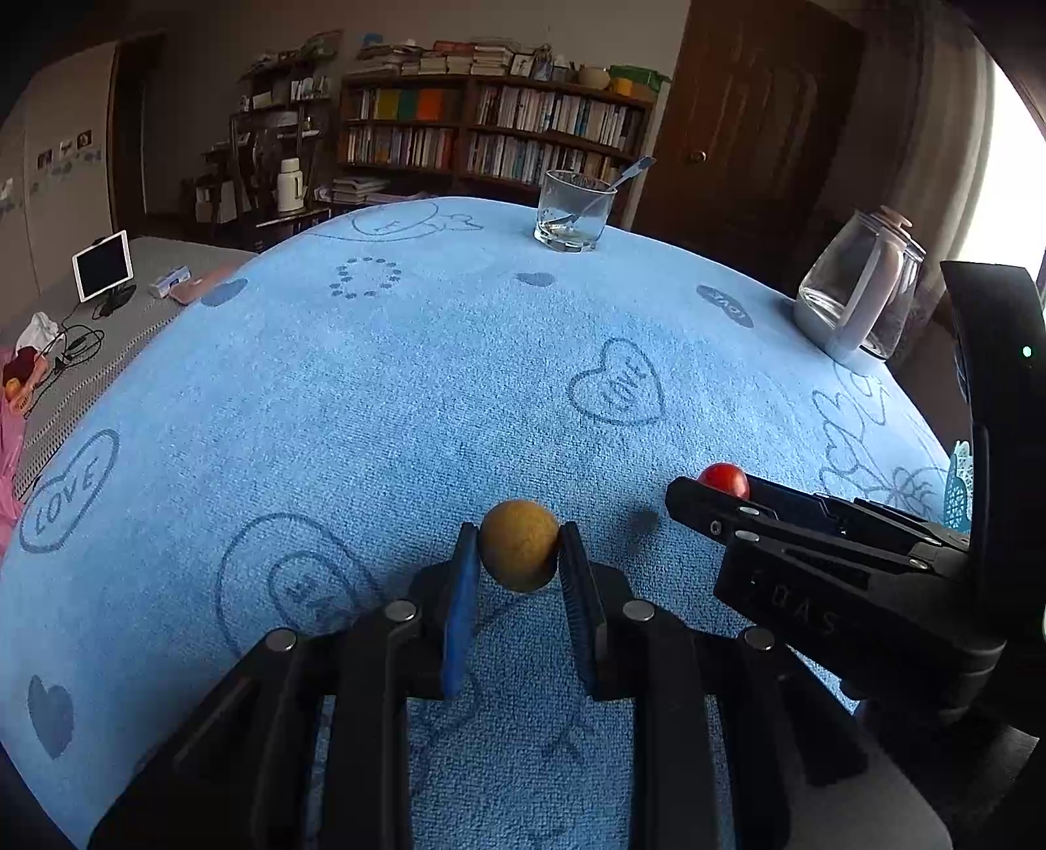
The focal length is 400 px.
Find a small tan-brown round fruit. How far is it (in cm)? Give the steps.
Pixel: (517, 532)
Endpoints: (514, 591), (520, 499)
Apparent size = √((520 − 514)² + (591 − 499)²) = 92 px
Actual size ≈ 2.7 cm
Distance from the camera = focal length × actual size / apparent size = 400 × 2.7 / 92 = 11.7 cm
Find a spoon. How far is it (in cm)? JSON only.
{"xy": [641, 163], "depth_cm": 29.8}
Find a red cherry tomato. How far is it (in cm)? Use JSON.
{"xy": [720, 476], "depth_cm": 16.4}
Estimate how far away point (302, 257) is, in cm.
26.4
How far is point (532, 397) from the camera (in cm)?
20.8
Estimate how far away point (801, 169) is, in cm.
121.2
